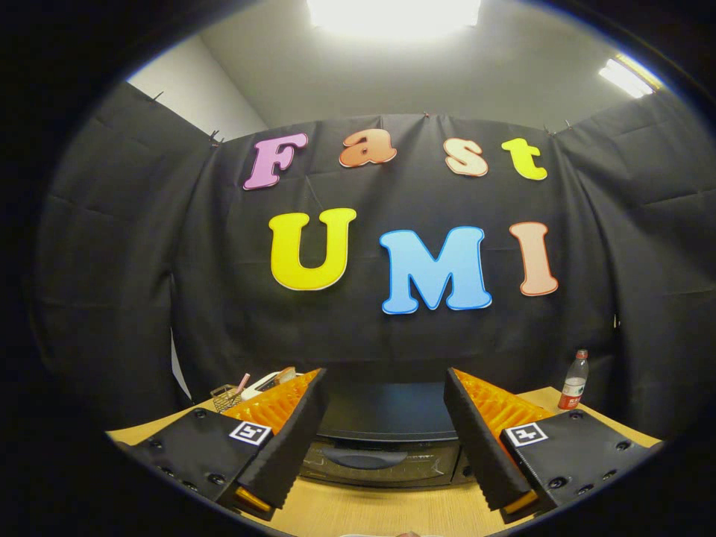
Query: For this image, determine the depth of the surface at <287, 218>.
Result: 90.9 cm
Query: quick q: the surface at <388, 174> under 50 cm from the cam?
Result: No
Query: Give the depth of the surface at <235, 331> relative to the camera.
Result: 82.8 cm
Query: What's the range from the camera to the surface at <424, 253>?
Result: 78.6 cm
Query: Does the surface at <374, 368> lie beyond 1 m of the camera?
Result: No
